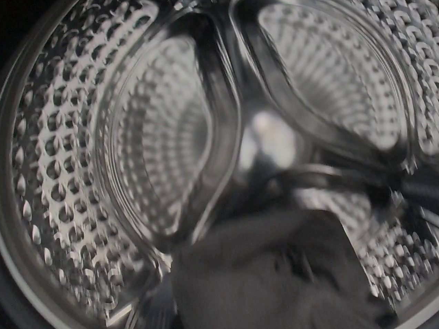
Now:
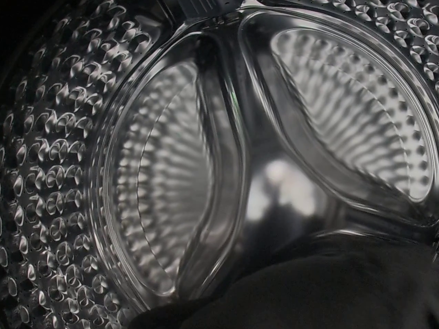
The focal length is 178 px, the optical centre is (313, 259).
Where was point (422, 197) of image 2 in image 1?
[390, 146]
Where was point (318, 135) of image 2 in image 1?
[297, 93]
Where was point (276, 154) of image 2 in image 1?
[262, 108]
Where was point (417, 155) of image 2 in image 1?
[387, 110]
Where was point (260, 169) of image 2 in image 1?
[249, 121]
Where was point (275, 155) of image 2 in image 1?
[261, 109]
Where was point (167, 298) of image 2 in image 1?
[170, 238]
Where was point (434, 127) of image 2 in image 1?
[401, 87]
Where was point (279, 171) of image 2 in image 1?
[264, 122]
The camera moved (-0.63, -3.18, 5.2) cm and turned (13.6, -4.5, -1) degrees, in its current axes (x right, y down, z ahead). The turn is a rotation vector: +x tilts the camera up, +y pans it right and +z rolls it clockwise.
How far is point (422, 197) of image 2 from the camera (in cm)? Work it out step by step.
Same point in image 1: (390, 146)
Lens distortion: too large to triangulate
Depth by eye: about 22.8 cm
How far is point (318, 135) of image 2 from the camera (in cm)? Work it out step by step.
Same point in image 1: (297, 93)
Lens distortion: too large to triangulate
Depth by eye: about 15.9 cm
